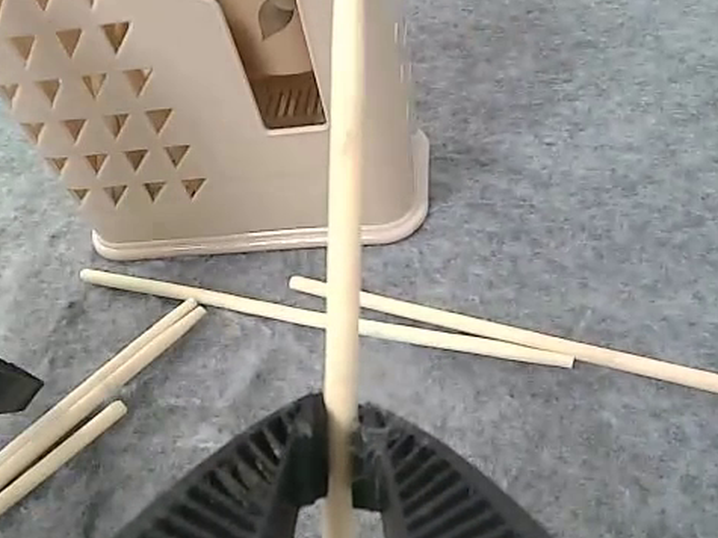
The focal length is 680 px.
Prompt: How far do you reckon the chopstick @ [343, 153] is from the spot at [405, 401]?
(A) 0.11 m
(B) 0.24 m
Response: A

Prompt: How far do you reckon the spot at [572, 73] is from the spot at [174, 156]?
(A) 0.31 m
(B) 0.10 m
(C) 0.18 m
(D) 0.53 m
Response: C

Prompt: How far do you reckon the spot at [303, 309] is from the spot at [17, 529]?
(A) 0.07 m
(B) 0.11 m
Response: B

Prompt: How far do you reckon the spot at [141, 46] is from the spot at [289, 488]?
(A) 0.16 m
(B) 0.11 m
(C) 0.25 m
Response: A

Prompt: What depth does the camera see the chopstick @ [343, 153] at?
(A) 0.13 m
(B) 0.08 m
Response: A

